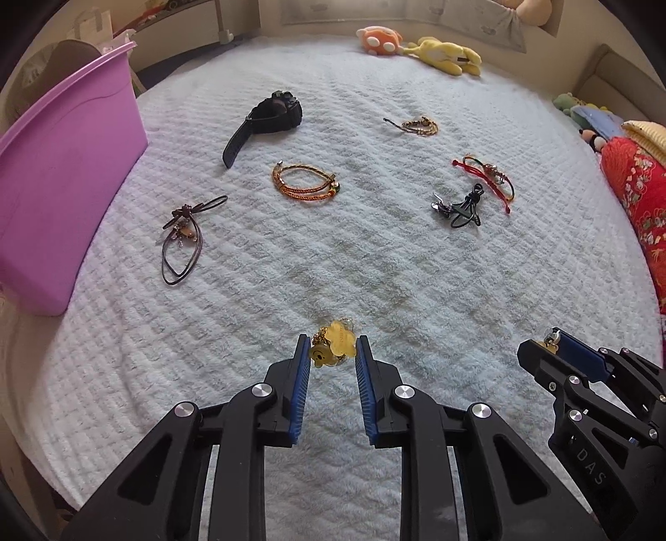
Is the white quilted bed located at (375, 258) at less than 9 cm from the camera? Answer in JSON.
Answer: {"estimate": false}
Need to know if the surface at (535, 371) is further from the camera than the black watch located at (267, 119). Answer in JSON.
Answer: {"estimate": false}
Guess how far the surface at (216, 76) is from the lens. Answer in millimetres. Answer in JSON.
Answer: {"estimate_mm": 431}
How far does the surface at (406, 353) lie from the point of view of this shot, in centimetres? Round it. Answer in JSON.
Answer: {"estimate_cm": 16}
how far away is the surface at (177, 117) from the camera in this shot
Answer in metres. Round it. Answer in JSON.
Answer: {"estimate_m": 0.32}
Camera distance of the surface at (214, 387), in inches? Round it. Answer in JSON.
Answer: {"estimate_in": 6}
